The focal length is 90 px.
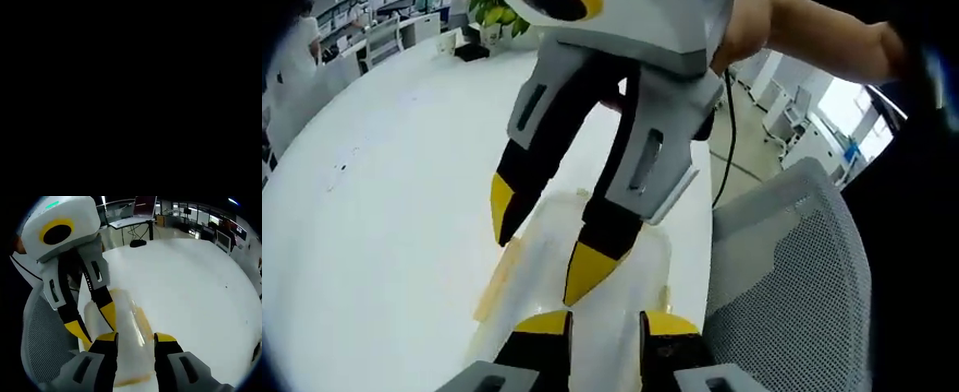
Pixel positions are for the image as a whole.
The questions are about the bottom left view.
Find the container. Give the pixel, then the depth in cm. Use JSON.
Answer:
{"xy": [131, 330], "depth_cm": 19.5}

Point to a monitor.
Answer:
[139,211]

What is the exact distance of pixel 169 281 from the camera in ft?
0.86

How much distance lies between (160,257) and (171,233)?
3566mm

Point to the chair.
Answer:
(44,334)

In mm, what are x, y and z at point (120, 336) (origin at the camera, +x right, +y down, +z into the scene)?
(-26, 101, 190)

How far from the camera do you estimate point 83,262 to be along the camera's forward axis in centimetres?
8.5

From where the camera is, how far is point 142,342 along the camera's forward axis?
17.3 cm

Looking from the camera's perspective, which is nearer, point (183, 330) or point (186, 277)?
point (183, 330)

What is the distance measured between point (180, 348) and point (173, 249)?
18.81 inches

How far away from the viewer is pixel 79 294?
0.30 meters

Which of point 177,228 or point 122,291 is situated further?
point 177,228

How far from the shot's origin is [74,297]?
0.965ft

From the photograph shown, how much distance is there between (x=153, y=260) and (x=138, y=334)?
0.30m

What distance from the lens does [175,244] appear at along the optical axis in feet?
1.42

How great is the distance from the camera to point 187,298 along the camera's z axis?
8.47 inches

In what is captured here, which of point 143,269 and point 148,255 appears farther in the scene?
point 148,255

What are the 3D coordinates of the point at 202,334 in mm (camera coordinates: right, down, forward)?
(178, 103, 147)

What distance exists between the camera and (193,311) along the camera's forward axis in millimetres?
190

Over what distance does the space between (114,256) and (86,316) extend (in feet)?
1.05
